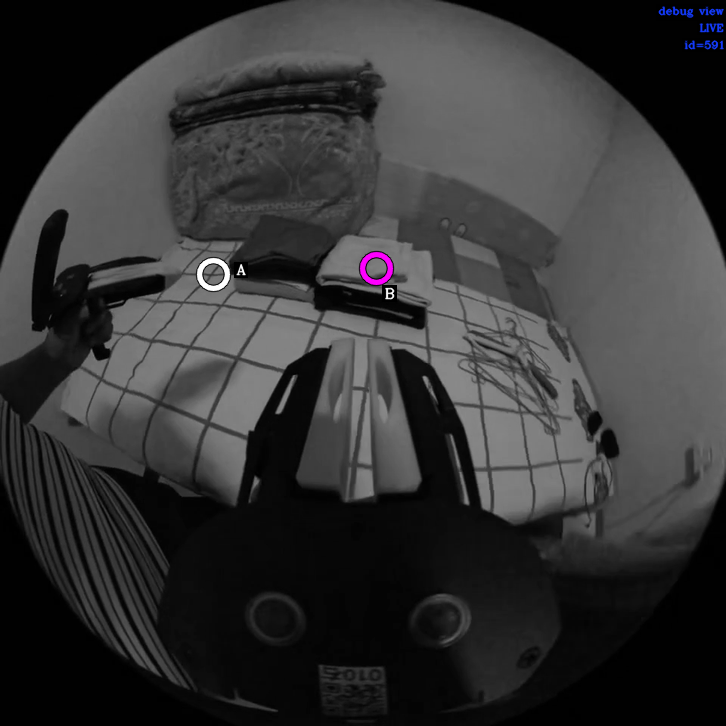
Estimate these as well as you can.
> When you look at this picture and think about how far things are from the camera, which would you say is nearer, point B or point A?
point B
